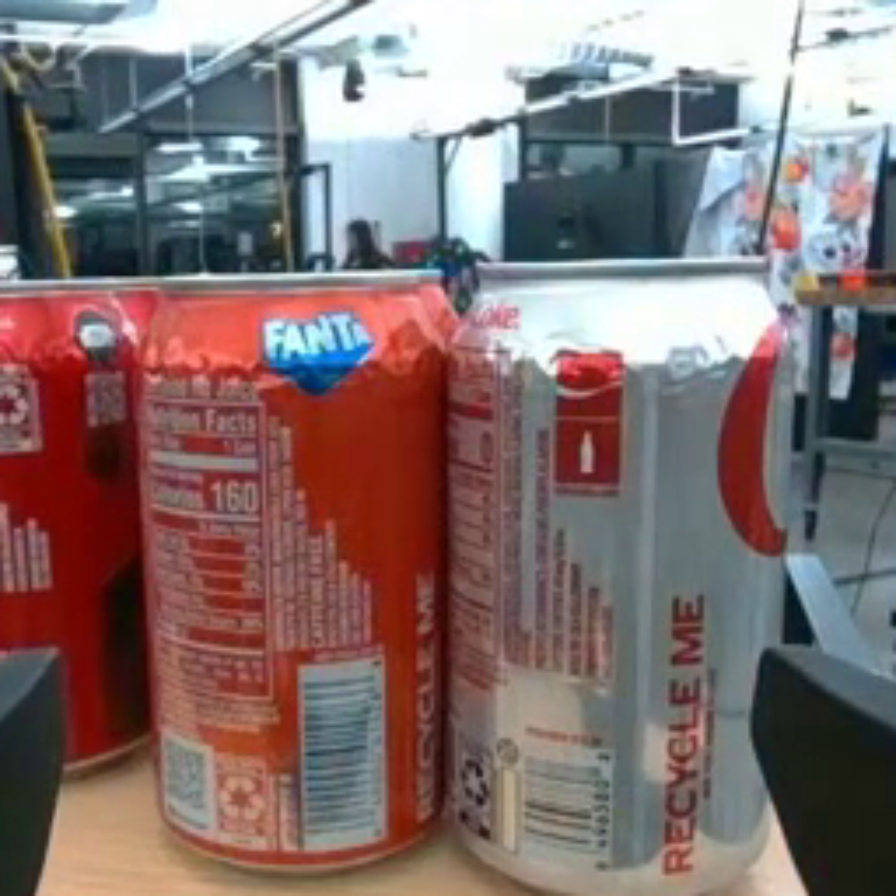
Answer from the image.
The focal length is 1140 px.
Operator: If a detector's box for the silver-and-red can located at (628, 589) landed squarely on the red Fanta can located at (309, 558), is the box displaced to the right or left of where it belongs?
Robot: left
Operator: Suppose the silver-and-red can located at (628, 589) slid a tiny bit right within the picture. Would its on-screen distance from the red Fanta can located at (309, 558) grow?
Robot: yes
